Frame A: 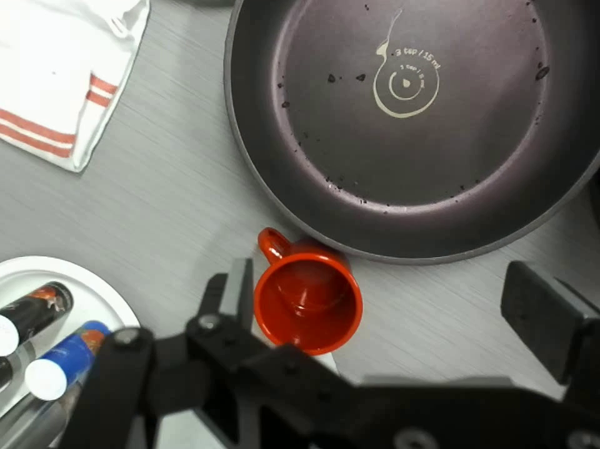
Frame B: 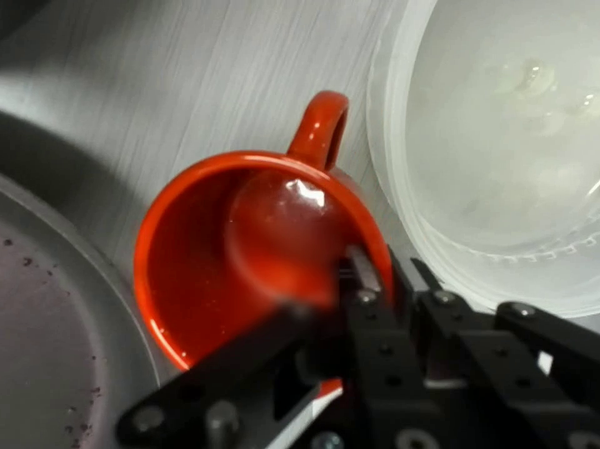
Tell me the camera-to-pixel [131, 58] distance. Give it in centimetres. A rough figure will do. Pixel [131, 58] sits about 23 centimeters away.
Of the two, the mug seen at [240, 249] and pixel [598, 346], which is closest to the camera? Should be pixel [598, 346].
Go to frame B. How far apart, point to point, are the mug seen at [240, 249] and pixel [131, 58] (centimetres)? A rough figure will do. It comes to 11 centimeters.
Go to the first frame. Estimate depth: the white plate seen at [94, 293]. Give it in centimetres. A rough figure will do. Somewhere near 47 centimeters.
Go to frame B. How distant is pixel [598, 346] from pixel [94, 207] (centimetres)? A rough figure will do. The distance is about 23 centimeters.
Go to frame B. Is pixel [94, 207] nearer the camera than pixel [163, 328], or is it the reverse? I'd say pixel [163, 328].
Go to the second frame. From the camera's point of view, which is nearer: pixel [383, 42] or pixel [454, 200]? That would be pixel [383, 42].
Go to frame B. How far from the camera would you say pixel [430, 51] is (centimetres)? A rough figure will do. It's roughly 27 centimeters from the lens.
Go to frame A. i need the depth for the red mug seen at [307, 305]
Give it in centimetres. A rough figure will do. 45 centimeters, roughly.
